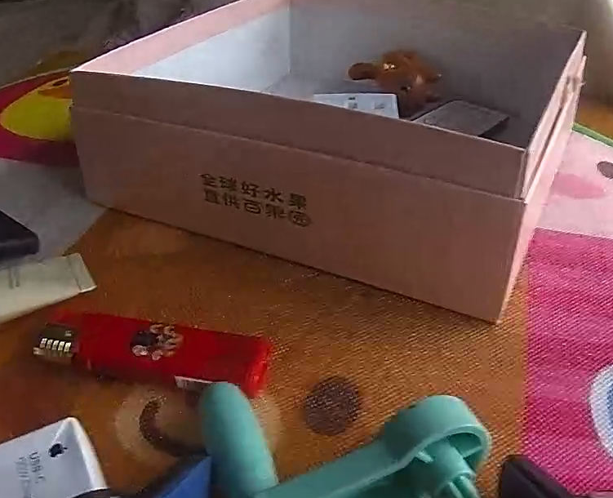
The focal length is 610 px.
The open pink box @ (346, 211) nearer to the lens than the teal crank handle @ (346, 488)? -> no
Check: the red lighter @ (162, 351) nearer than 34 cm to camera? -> yes
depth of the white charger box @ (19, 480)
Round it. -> 13 cm
